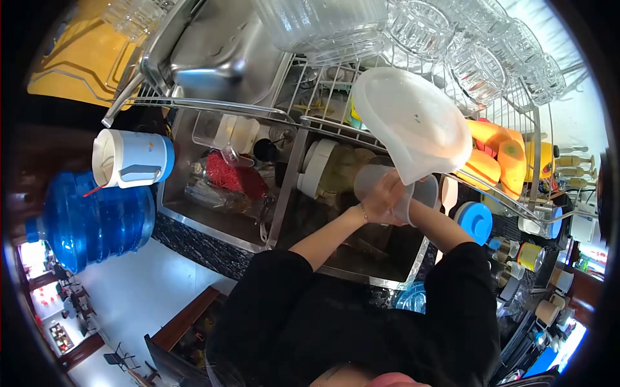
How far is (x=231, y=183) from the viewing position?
0.606 meters

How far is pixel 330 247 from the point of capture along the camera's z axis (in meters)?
0.404

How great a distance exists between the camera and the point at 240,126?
62.1 centimetres

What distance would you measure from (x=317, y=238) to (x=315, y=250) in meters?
0.025

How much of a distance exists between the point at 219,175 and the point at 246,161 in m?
0.123

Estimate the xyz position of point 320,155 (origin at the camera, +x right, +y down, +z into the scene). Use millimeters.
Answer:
(26, -118, 543)

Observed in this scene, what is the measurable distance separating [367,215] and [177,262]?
1.956 m

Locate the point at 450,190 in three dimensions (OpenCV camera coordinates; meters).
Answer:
(0.375, -0.020, 0.438)

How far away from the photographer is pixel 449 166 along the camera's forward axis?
0.139 meters

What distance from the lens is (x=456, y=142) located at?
0.146 m

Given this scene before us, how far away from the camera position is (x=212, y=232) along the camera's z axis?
1.631ft

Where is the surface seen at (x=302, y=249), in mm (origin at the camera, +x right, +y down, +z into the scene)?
(-17, 104, 392)

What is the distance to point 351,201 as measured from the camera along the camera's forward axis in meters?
0.719

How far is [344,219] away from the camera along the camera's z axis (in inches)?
16.82

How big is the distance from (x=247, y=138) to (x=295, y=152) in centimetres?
22.5

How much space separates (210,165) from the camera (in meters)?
0.589

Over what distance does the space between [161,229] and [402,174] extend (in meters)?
0.690

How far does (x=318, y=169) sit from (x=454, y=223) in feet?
1.203
